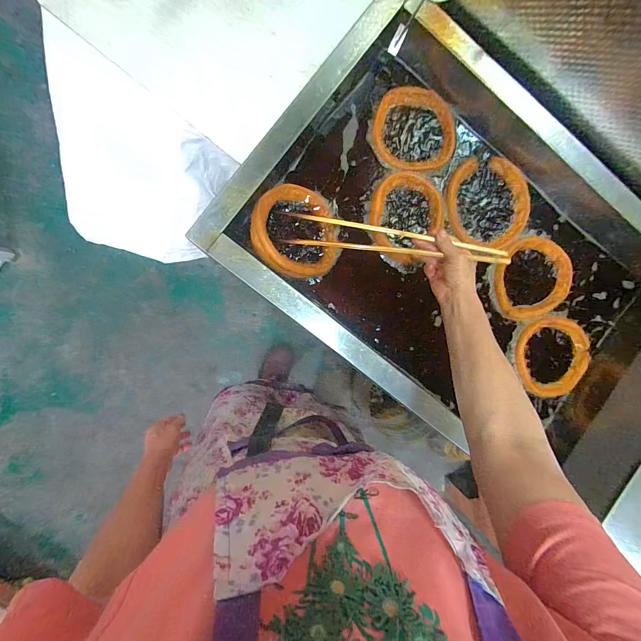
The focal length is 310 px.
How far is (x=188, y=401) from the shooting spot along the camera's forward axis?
128.8 cm

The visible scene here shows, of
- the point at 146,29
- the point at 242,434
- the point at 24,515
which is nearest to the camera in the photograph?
the point at 242,434

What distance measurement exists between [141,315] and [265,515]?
4.162ft

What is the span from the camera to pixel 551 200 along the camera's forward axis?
659 millimetres

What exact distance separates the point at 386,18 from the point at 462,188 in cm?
32.2

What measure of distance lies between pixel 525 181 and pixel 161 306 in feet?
4.188

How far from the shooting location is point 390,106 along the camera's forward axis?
0.609 metres

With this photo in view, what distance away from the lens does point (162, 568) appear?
0.214 m

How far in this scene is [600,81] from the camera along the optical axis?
51.3 cm

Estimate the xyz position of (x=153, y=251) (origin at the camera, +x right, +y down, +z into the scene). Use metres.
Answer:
(-0.464, -0.191, 0.865)

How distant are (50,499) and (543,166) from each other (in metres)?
2.006

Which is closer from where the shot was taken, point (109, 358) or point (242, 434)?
point (242, 434)

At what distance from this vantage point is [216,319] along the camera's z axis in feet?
4.315

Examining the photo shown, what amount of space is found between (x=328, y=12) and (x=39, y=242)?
133.6 cm

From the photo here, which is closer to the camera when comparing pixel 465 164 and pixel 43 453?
pixel 465 164

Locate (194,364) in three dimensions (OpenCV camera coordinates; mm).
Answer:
(-525, 183, 1303)

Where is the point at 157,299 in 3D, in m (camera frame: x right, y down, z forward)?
(-0.669, -0.084, 1.276)

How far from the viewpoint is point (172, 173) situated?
76.0 centimetres

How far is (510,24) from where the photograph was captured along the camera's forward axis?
53.1cm

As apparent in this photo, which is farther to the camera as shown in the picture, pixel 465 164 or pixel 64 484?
pixel 64 484

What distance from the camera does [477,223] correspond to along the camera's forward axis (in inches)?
25.42

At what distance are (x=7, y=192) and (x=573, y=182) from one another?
1876 mm

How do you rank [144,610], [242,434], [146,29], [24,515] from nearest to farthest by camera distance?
[144,610]
[242,434]
[146,29]
[24,515]
